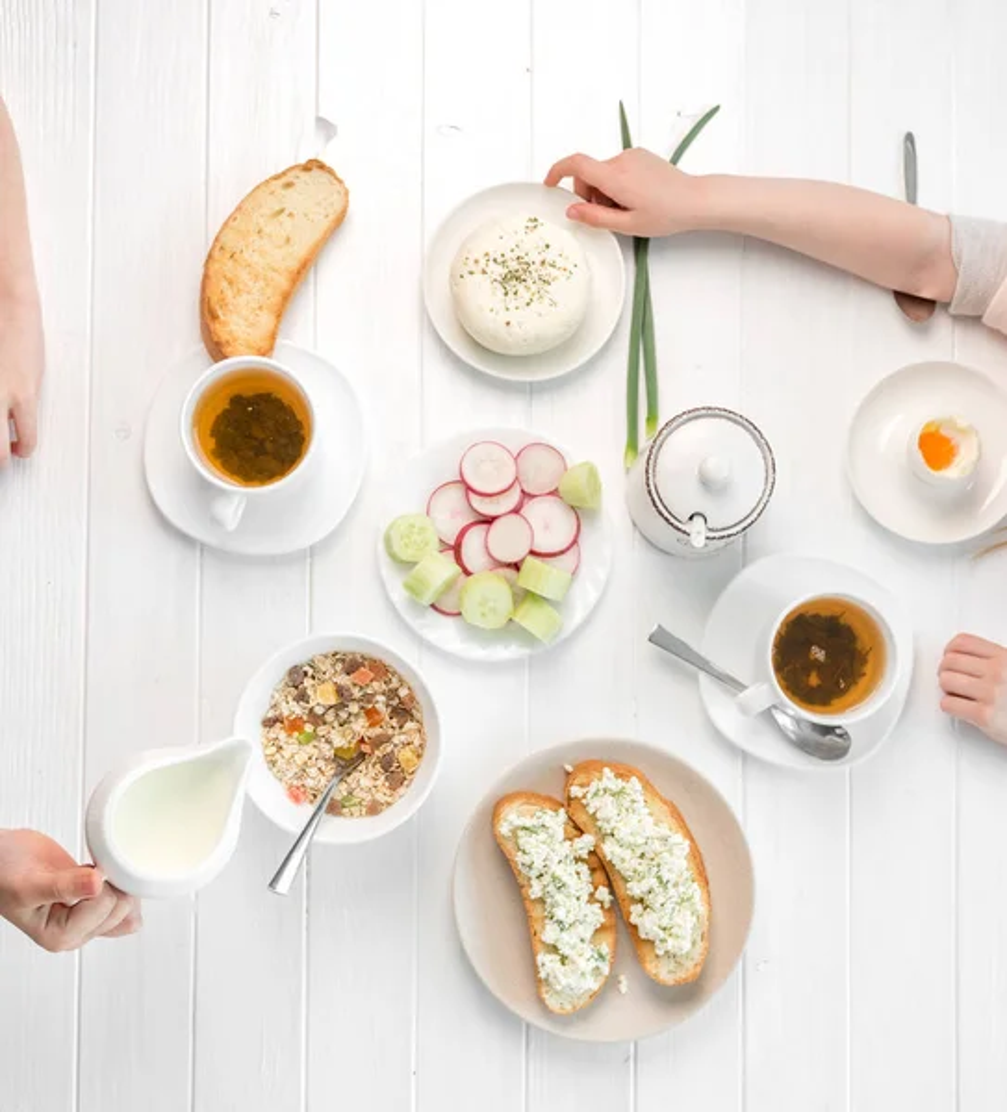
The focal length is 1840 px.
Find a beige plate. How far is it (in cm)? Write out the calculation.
Position in the image: (510, 929)
Endpoints: (462, 940), (748, 855)
Size in pixels = sqrt((748 - 462)^2 + (940 - 855)^2) = 298 px
Actual size: about 20.0 cm
Depth = focal length * actual size / size in pixels = 1840 * 20.0 / 298 = 123.5 cm
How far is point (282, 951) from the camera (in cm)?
126.6
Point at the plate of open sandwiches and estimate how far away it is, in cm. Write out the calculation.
Position in the image: (603, 892)
Endpoints: (555, 747), (655, 1033)
Size in pixels = sqrt((655 - 555)^2 + (1033 - 747)^2) = 303 px
Actual size: about 20.1 cm
Depth = focal length * actual size / size in pixels = 1840 * 20.1 / 303 = 122.1 cm
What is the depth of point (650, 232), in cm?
126.5
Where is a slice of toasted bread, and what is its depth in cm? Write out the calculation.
Position in the image: (538, 905)
Endpoints: (522, 792), (586, 1005)
Size in pixels = sqrt((586 - 522)^2 + (1005 - 792)^2) = 222 px
Actual size: about 14.7 cm
Depth = focal length * actual size / size in pixels = 1840 * 14.7 / 222 = 121.8 cm
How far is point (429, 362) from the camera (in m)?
1.277
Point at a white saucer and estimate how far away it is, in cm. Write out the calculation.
Position in the image: (457, 627)
Endpoints: (405, 467), (568, 636)
Size in pixels = sqrt((568 - 405)^2 + (636 - 467)^2) = 235 px
Actual size: about 16.0 cm
Depth = focal length * actual size / size in pixels = 1840 * 16.0 / 235 = 125.3 cm
